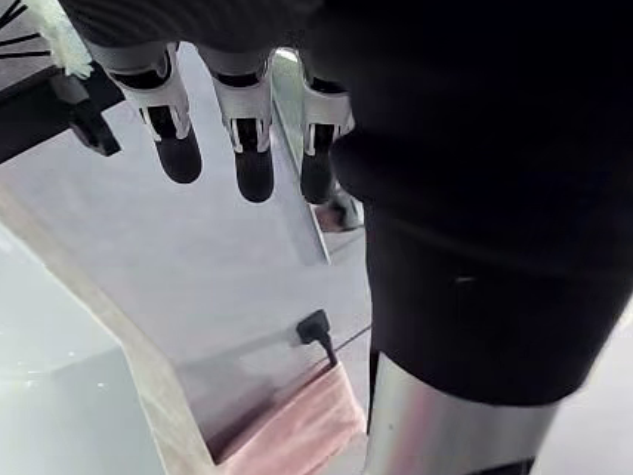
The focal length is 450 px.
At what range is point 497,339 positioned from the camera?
0.191ft

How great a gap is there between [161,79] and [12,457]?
1.000 ft

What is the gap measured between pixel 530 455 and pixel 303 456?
0.927 m

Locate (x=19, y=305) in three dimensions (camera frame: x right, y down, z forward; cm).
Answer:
(-22.9, 5.3, 36.0)

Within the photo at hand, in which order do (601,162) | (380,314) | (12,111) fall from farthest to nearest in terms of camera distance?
(12,111) > (380,314) > (601,162)

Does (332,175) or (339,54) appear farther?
(332,175)

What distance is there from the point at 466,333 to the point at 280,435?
2.815 ft

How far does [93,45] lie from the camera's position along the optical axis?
0.097m

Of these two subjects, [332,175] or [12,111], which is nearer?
[332,175]

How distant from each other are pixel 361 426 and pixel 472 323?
98.4 cm

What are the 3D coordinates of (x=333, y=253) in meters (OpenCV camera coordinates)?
(0.029, 0.026, 0.708)

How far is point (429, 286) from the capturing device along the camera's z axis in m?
0.059

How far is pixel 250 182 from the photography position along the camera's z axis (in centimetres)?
18.9

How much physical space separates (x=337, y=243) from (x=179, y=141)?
550 millimetres

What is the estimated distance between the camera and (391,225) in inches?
2.33

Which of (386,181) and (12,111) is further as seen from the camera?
(12,111)

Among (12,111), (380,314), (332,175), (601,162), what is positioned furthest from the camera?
(12,111)

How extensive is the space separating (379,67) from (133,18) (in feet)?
0.166

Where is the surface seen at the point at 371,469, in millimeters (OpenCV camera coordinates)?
(10, 43, 81)

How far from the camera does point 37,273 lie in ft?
1.183

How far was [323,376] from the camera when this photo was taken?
81.0 cm

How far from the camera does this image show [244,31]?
0.077 metres

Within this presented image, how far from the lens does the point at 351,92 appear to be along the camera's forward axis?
0.061m
